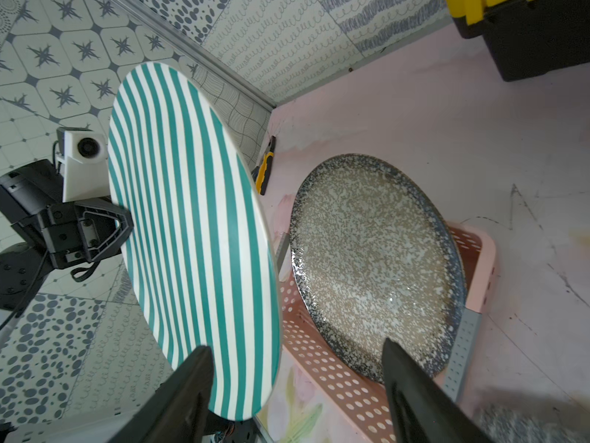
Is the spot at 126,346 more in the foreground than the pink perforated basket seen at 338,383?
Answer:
no
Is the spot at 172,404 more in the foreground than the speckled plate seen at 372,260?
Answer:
yes
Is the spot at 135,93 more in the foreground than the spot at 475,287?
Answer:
yes
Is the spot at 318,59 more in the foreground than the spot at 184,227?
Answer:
no
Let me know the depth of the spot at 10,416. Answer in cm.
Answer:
Relative to the camera, the spot at 10,416 sits at a depth of 55.5 cm.
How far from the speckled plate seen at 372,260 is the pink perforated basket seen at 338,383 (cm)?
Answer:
Straight-line distance, the pink perforated basket seen at 338,383 to the speckled plate seen at 372,260: 15.0 cm.
